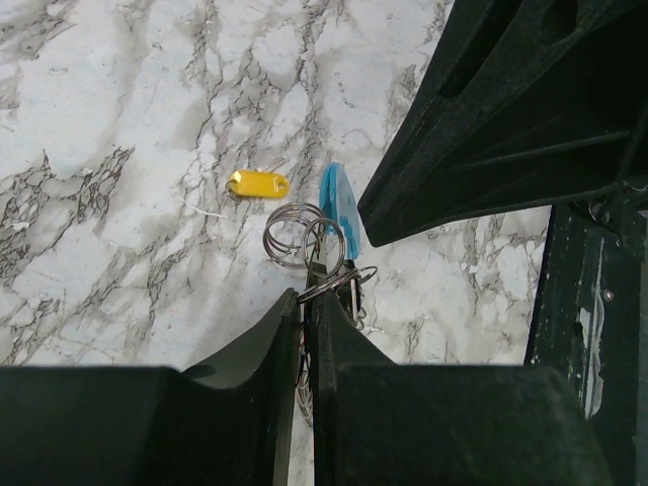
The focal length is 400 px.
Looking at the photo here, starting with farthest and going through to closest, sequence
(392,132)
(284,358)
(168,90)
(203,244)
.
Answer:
1. (392,132)
2. (168,90)
3. (203,244)
4. (284,358)

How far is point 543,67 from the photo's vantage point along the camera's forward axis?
8.7cm

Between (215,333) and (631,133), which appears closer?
(631,133)

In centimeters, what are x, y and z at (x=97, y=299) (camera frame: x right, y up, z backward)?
(-15.1, -3.3, -25.9)

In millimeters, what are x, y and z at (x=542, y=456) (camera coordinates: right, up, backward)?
(16, -15, -29)

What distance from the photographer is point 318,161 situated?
0.352 m

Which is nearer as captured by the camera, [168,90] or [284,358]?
[284,358]

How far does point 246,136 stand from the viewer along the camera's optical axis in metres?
0.336

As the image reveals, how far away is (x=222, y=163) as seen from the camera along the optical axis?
0.320 m

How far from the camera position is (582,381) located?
370mm

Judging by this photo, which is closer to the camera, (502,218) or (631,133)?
(631,133)

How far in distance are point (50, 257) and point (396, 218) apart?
0.242 m

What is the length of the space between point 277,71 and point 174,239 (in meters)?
0.191

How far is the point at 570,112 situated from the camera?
11.4 cm

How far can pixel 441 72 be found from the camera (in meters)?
0.109

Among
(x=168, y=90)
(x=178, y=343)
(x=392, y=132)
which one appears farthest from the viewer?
(x=392, y=132)

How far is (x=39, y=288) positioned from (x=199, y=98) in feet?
0.619

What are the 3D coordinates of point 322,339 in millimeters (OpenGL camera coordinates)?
(-1, -22, -94)

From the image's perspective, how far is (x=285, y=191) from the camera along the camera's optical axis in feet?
1.073

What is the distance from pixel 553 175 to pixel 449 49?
0.177 ft

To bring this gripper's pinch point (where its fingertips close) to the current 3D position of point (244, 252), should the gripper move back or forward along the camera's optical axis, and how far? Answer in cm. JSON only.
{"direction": "forward", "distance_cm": 15.3}

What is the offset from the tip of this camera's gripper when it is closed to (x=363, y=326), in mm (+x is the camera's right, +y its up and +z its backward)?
(35, -41, -156)

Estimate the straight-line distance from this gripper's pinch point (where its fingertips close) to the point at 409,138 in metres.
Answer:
0.068

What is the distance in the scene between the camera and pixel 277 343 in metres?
0.092

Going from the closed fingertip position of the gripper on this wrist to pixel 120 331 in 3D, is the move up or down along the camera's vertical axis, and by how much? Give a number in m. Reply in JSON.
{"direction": "down", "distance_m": 0.036}

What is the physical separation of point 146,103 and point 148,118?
1.4 cm

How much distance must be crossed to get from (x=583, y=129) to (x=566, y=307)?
0.341 metres
